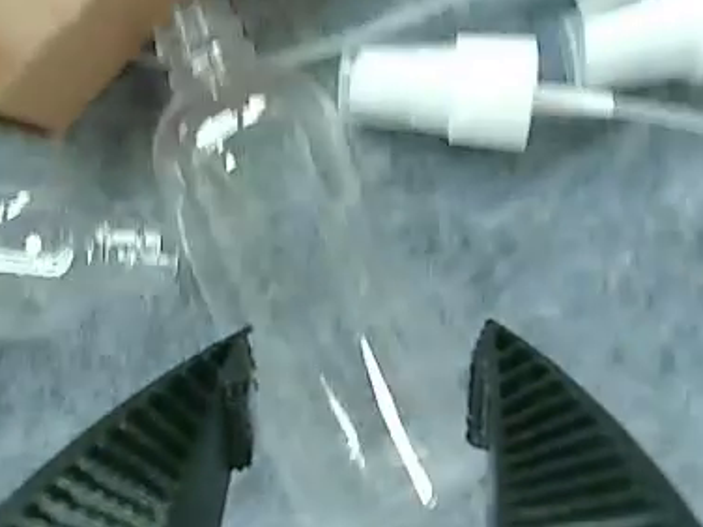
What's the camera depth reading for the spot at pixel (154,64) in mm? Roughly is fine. 198 millimetres.
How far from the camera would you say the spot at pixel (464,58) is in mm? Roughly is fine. 182 millimetres.
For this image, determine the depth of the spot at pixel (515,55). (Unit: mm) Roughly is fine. 181 millimetres.
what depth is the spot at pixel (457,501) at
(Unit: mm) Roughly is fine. 200 millimetres.
